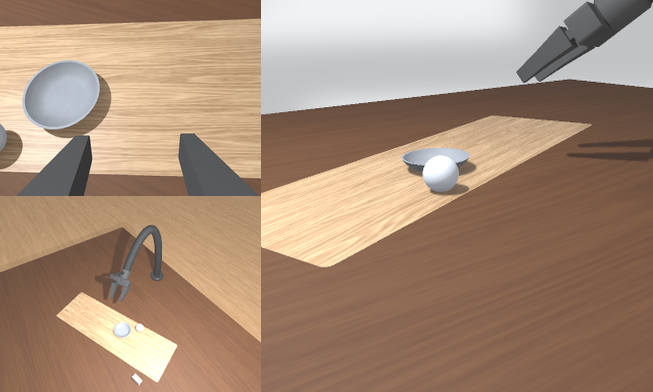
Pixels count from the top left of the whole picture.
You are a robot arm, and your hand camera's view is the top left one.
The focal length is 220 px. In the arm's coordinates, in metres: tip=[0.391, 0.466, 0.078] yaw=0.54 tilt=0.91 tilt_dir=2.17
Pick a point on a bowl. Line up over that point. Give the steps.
Bowl: at (61, 94)
Spot straight below the gripper: (144, 174)
Error right in the image ~ -0.102 m
Error up in the image ~ 0.098 m
Image right, in the arm's axes = (cos(yaw), sin(yaw)) = (cos(0.54), sin(0.54)) = (0.858, 0.514)
Image up, in the arm's axes = (-sin(yaw), cos(yaw)) = (-0.514, 0.858)
Move = error right * image right + error up * image up = -0.102 * (0.858, 0.514) + 0.098 * (-0.514, 0.858) = (-0.138, 0.032) m
New position = tip + move = (0.391, 0.466) + (-0.138, 0.032) = (0.253, 0.498) m
Length of the move = sqrt((-0.138)**2 + 0.032**2) = 0.142 m
Lined up already (within 0.02 m)? 0.142 >= 0.02, so no
